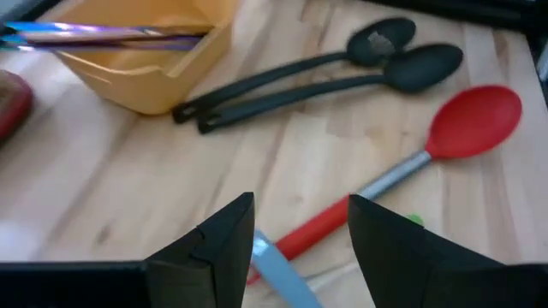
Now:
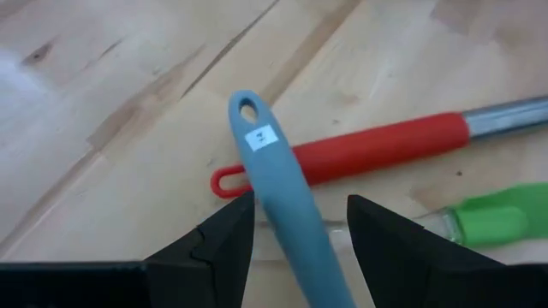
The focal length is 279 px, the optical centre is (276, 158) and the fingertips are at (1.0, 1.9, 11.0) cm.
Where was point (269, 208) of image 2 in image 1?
[271, 282]
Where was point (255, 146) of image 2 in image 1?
[257, 252]
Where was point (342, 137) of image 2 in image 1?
[299, 227]
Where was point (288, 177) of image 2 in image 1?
[277, 263]
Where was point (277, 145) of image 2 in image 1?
[268, 248]
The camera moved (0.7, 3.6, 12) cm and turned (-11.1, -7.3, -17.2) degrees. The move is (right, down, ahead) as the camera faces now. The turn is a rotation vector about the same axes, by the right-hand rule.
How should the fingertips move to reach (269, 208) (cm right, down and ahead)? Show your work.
In image 1: (271, 282)
Lens distortion: small, but the shift is too small to rely on once the turn is undone
Depth by eye ≈ 12.2 cm
Right of the camera = (x - centre x) * depth / focal length = (269 - 276) * 12.2 / 279 = -0.3 cm
Down from the camera = (y - centre y) * depth / focal length = (208 - 158) * 12.2 / 279 = 2.2 cm
From the fingertips = (right, down, depth) - fingertips = (-0.3, 2.2, 12.2) - (1.0, 1.9, 11.0) = (-1.3, 0.3, 1.2) cm
Is that point where the fingertips would close? maybe
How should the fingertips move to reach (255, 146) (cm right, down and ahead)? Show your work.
In image 1: (257, 252)
Lens distortion: small
Without the rotation = (257, 252) rotated by (11.1, 7.3, 17.2) degrees = (274, 191)
Disparity in y = 191 - 146 = 45 px
Pixels from centre = 191 - 158 = 33 px
Depth = (focal length * move down - pixels from centre * move ahead) / disparity = (279 * 3.6 - 33 * 12) / 45 = (1004.4 - 396) / 45 = 608.4 / 45 = 13.5 cm
Right of the camera = (x - centre x) * depth / focal length = (255 - 276) * 13.5 / 279 = -1.0 cm
Down from the camera = (y - centre y) * depth / focal length = (146 - 158) * 13.5 / 279 = -0.6 cm
From the fingertips = (right, down, depth) - fingertips = (-1.0, -0.6, 13.5) - (1.0, 1.9, 11.0) = (-2.0, -2.5, 2.5) cm
Is that point where the fingertips would close? no
